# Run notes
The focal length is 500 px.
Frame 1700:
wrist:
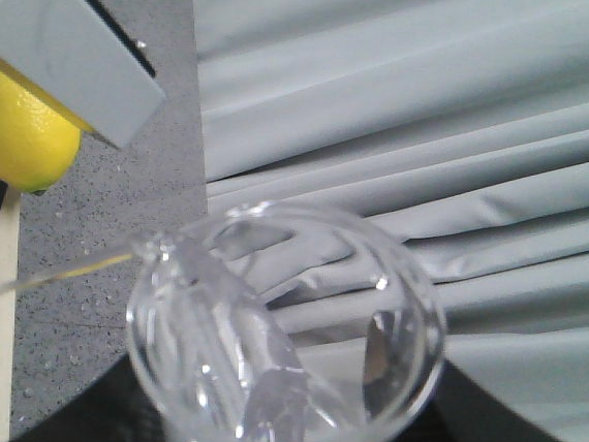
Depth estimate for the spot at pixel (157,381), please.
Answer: 87 millimeters
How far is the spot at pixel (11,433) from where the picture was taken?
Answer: 318 millimeters
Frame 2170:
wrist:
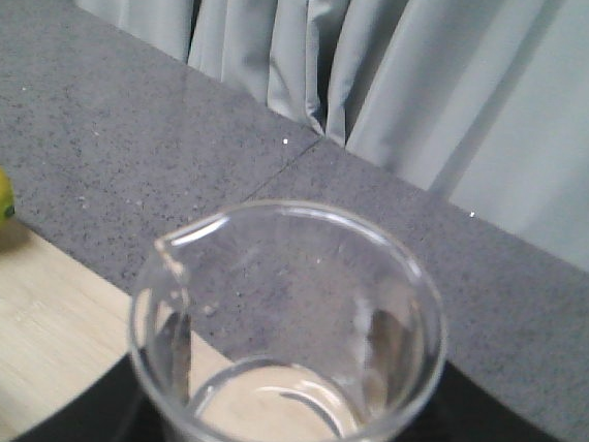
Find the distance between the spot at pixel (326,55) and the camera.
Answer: 528 millimeters
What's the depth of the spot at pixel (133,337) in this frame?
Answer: 88 millimeters
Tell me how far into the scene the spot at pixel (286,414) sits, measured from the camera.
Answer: 128 millimeters
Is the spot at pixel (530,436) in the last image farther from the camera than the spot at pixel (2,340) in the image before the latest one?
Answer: No
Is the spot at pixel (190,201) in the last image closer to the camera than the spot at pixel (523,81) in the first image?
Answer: Yes
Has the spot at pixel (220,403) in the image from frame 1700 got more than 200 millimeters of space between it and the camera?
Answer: No
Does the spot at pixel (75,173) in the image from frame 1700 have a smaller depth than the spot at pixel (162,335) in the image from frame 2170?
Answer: No
